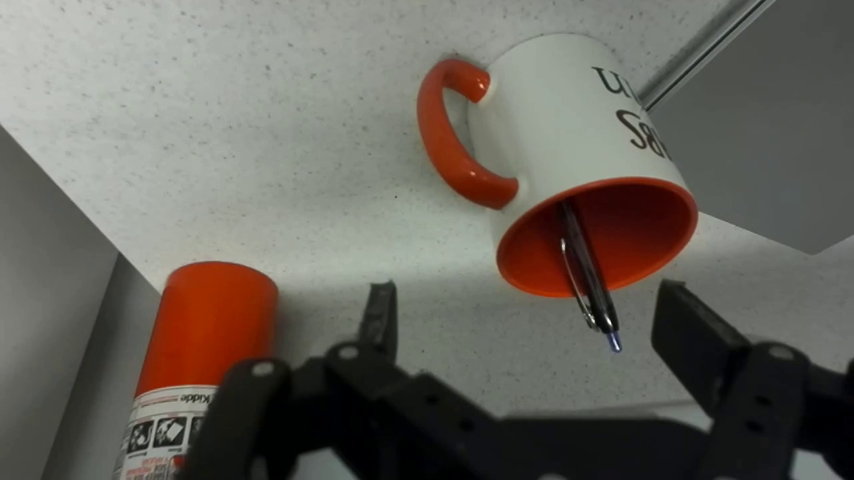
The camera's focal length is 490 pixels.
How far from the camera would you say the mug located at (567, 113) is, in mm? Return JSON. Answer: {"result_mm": 196}
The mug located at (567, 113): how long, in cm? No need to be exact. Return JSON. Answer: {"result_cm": 12}
